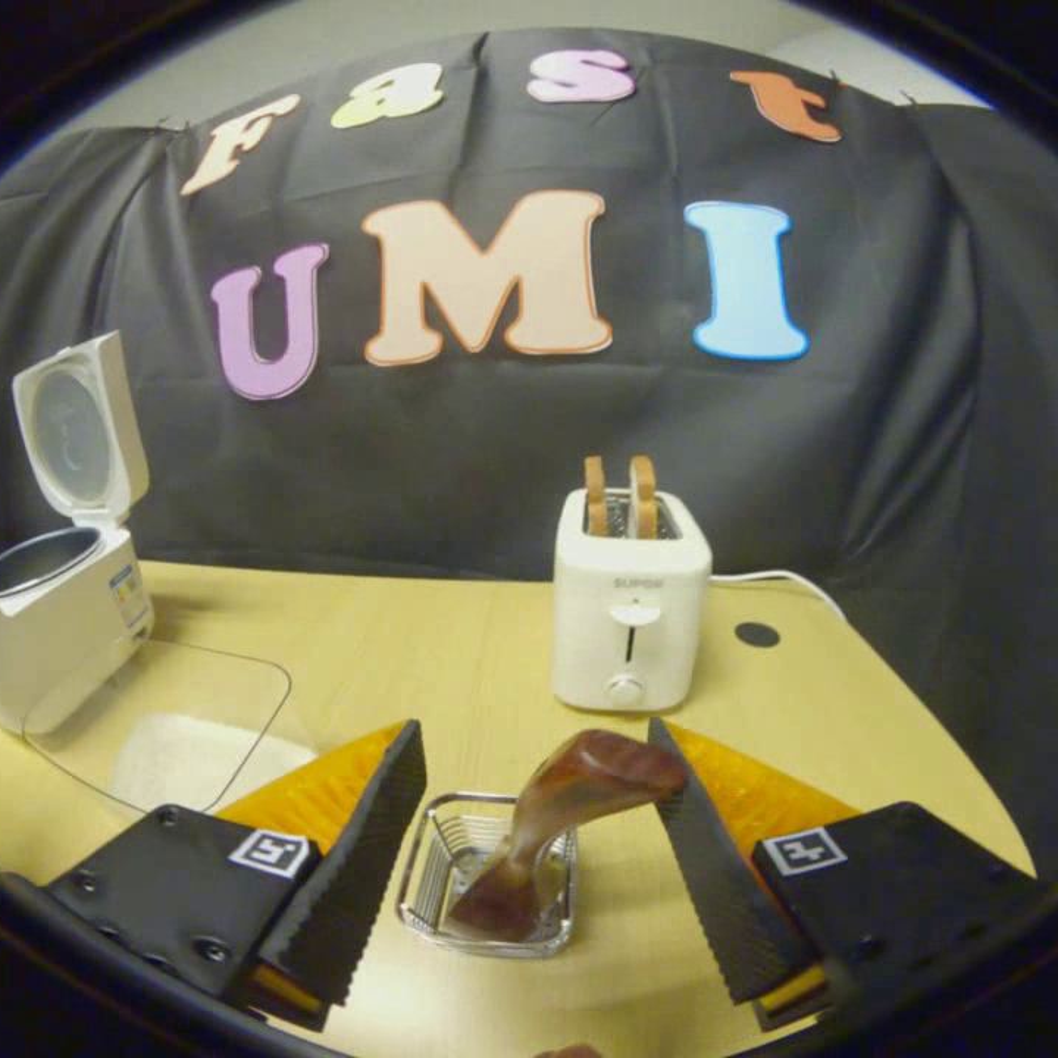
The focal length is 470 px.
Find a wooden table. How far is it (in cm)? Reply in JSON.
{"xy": [425, 647], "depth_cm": 47.5}
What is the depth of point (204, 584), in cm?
57.7
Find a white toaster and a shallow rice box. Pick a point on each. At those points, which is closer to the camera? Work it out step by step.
White toaster: pixel (628, 595), depth ≈ 32.3 cm
Shallow rice box: pixel (190, 756), depth ≈ 27.0 cm
Compare the depths: 27.0 < 32.3
Answer: shallow rice box
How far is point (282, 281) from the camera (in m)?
0.572
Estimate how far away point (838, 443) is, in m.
0.554
